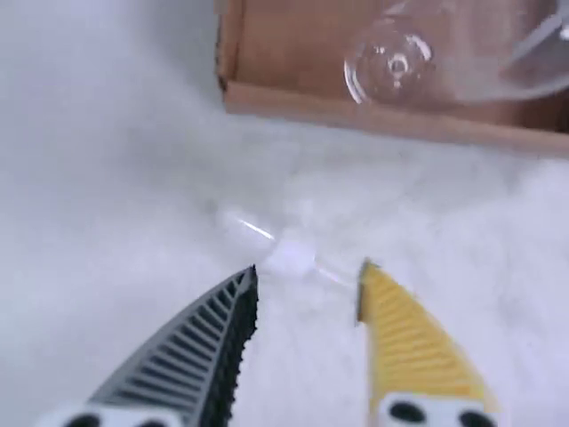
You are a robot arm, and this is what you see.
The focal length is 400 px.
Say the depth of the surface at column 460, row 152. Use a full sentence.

The camera sees the surface at column 460, row 152 at a depth of 0.180 m.

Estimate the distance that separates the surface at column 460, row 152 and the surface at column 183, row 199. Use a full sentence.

From the surface at column 460, row 152 to the surface at column 183, row 199 it is 0.124 m.

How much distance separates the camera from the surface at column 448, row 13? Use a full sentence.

The distance between the lens and the surface at column 448, row 13 is 0.172 m.

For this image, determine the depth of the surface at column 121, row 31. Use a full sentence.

In camera coordinates, the surface at column 121, row 31 has a depth of 0.161 m.

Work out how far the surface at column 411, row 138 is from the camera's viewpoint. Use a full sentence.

The z-distance from the camera to the surface at column 411, row 138 is 0.171 m.

